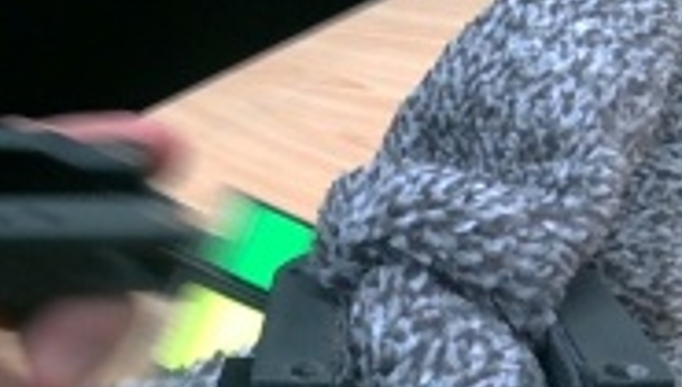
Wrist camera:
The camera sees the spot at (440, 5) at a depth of 63 centimetres.
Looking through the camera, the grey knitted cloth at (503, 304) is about 8 centimetres away.
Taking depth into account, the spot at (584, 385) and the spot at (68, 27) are 105 centimetres apart.
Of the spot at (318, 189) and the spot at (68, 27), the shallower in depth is the spot at (318, 189).
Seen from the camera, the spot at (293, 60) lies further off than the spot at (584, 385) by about 52 centimetres.
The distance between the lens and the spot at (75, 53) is 104 centimetres.
